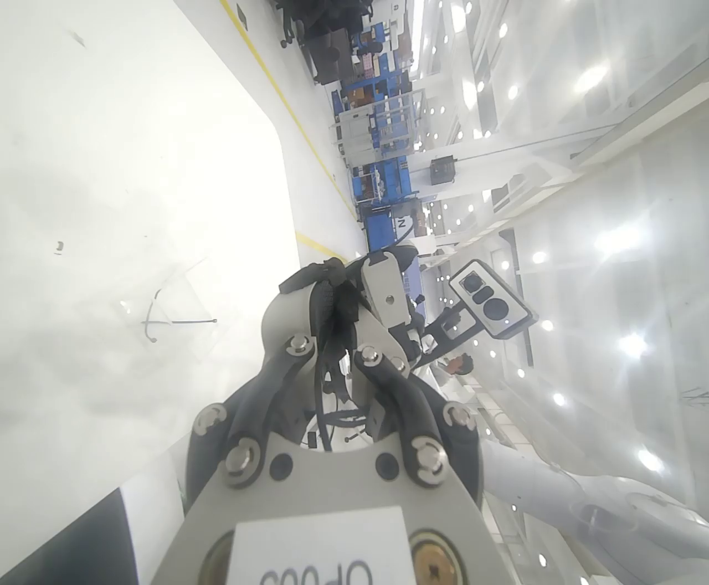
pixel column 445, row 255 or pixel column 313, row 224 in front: Pixel column 313, row 224.
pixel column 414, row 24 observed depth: 4.9 m.
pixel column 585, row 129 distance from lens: 3.8 m.
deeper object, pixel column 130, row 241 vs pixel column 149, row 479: Pixel column 149, row 479.
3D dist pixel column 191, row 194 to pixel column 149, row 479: 0.6 m.
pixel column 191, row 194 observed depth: 0.3 m.
